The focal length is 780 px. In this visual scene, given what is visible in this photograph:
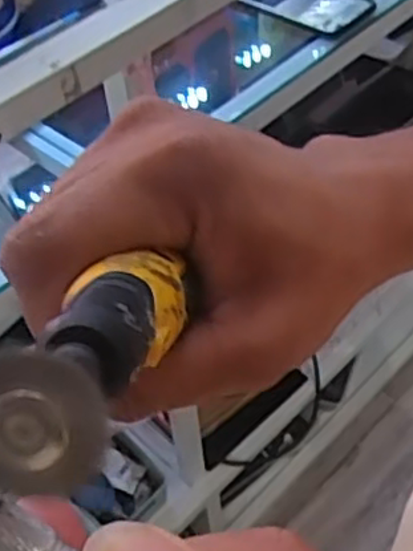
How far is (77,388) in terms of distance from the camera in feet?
0.396

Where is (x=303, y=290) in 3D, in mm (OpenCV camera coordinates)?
(27, 4, 212)

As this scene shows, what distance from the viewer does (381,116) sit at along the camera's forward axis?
1.366m

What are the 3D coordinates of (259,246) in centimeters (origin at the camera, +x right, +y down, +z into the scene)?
(1.4, -0.8, 20.6)

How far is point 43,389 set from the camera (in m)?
0.120

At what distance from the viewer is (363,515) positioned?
4.379 ft

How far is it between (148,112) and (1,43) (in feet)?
0.868

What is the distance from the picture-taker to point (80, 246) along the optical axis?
0.190 m

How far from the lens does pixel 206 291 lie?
0.687ft

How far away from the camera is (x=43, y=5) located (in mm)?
471

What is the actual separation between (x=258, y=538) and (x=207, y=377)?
70 mm

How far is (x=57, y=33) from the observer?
17.74 inches

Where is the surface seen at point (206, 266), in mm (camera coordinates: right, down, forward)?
(0, -3, 207)

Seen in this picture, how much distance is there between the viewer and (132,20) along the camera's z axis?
18.40 inches
